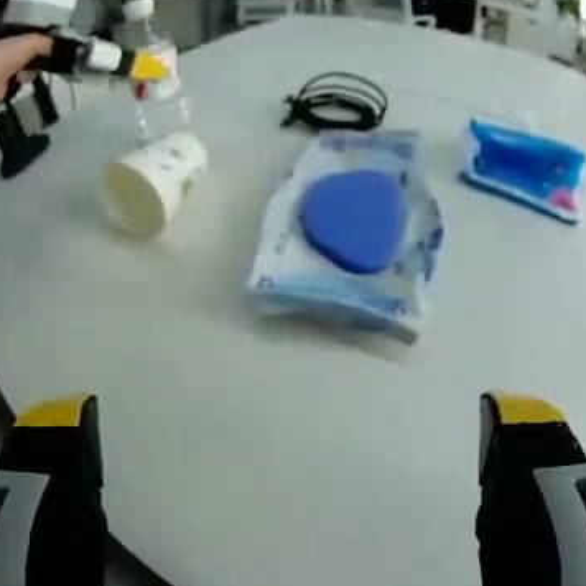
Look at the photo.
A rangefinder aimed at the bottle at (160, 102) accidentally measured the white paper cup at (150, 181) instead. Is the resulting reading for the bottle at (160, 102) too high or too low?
too low
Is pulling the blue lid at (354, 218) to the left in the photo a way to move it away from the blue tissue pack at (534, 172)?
yes
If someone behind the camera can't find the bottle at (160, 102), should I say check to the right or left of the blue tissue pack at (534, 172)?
left
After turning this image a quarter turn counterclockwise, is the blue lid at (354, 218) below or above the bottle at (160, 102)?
above
